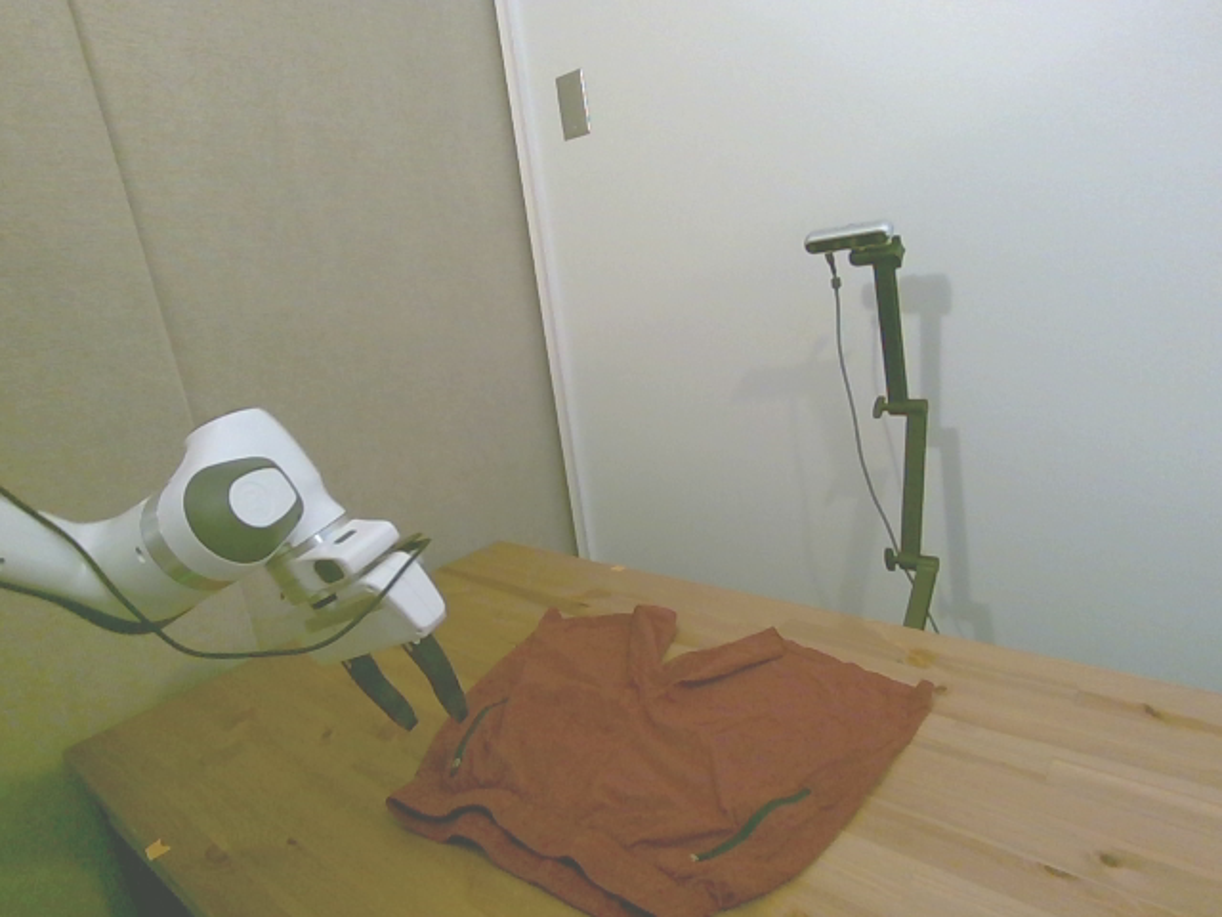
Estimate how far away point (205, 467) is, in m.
0.59
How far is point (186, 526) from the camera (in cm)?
56.4
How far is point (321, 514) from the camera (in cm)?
68.3
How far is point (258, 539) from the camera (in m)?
0.59
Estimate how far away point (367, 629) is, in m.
0.70
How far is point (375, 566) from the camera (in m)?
0.66
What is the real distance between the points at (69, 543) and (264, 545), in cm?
14.4
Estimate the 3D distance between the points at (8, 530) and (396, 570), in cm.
27.6
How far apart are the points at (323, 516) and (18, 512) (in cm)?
21.9
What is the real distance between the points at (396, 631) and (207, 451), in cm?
22.2
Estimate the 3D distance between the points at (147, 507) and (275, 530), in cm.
9.7
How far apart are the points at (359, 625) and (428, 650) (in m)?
0.07
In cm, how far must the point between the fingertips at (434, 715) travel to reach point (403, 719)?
4.1
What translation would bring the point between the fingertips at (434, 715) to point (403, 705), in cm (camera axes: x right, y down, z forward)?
-3.7, -0.2, 2.3
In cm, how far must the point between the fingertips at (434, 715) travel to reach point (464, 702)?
4.8
